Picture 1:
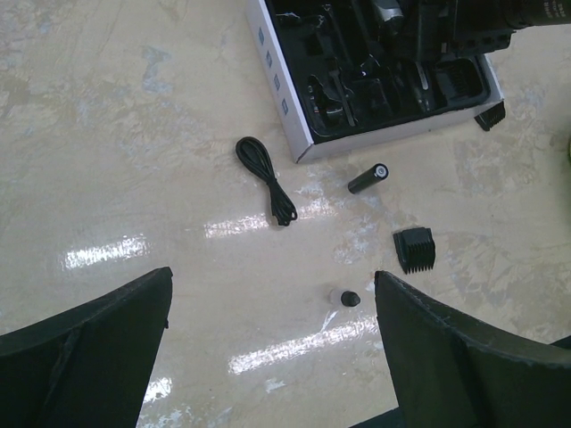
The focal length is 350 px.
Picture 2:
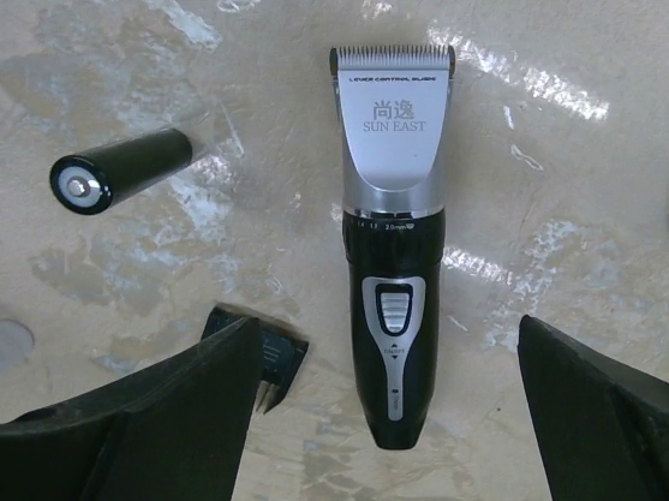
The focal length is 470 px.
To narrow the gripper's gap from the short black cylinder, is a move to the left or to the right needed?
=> left
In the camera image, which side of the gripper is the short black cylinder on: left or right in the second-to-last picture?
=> right
